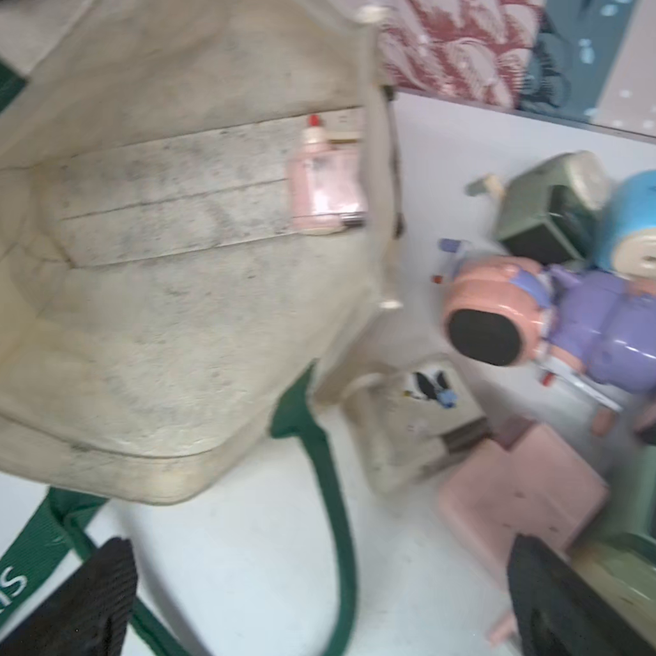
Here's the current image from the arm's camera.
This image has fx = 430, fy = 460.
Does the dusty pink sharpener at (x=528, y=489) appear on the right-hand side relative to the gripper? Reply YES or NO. YES
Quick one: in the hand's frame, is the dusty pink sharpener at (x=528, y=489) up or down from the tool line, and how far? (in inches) For the arm to point straight at the dusty pink sharpener at (x=528, y=489), its up/down shift in gripper coordinates is 4.2 inches down.
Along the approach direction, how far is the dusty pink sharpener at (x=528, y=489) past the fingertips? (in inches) The remaining forward travel before the fingers are even with the dusty pink sharpener at (x=528, y=489) is 4.7 inches.
